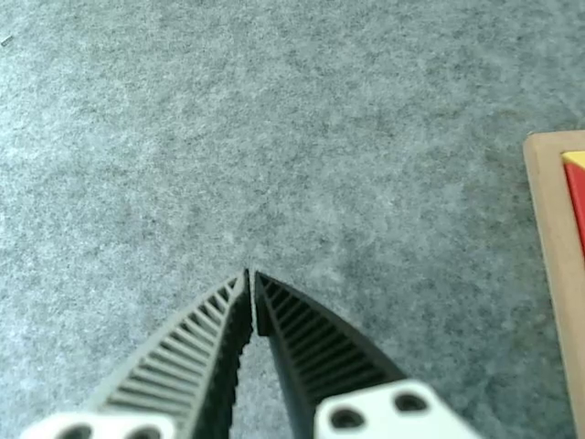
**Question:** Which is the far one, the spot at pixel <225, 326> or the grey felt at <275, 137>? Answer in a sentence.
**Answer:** I think the grey felt at <275, 137>.

